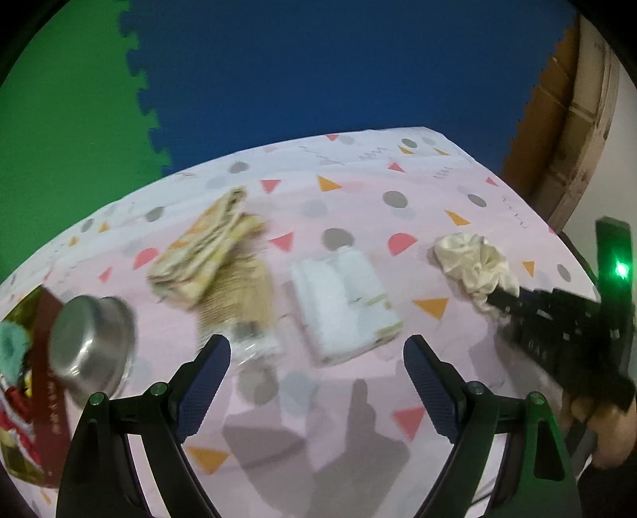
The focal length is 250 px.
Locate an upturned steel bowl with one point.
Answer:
(92, 345)

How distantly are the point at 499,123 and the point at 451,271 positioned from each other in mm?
681

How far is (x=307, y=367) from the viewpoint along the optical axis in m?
0.17

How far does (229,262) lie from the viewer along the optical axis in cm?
21.8

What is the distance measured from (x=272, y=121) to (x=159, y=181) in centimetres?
21.4

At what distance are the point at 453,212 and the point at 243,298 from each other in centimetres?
27.0

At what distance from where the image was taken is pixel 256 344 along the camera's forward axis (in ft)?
0.54

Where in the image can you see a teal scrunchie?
(12, 345)

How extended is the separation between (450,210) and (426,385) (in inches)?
10.56

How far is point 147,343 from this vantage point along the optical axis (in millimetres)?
176

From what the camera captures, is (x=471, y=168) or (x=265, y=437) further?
(x=471, y=168)

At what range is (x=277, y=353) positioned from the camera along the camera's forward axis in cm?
17.6

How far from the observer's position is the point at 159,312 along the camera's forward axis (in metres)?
0.20

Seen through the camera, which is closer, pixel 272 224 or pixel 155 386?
pixel 155 386

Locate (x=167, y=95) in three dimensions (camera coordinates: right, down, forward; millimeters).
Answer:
(-226, -265, 247)

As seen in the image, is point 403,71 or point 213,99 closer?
point 213,99

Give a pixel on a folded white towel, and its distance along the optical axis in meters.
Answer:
[344, 297], 0.185 meters

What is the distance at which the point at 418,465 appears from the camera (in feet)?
0.39

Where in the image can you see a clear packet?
(243, 303)

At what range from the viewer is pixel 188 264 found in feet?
0.59

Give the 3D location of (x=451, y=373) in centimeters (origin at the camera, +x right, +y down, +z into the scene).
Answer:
(5.0, 3.8, 7.6)

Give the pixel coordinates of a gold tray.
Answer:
(44, 403)

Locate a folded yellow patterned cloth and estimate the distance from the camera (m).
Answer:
[203,249], 0.193 m
